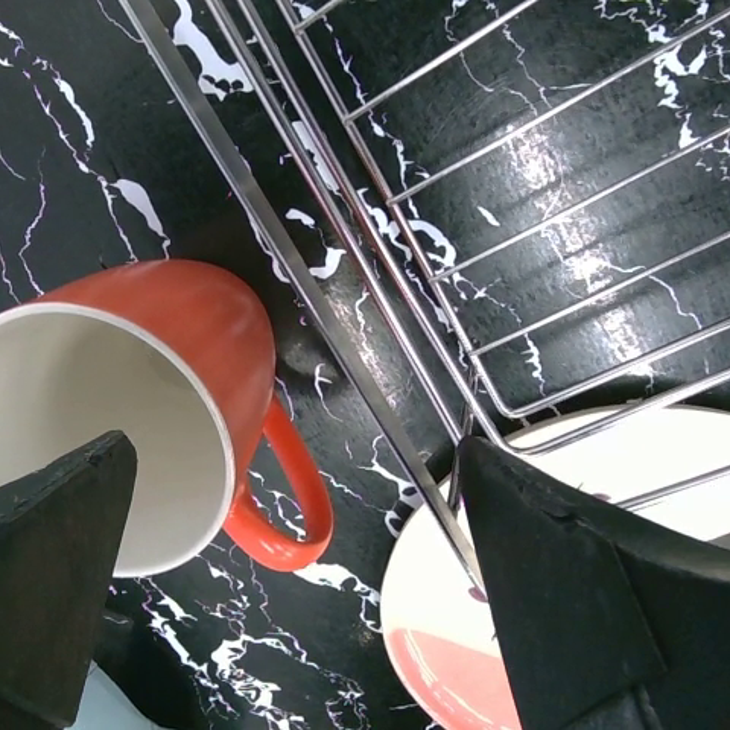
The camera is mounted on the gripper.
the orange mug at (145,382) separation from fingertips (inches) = 4
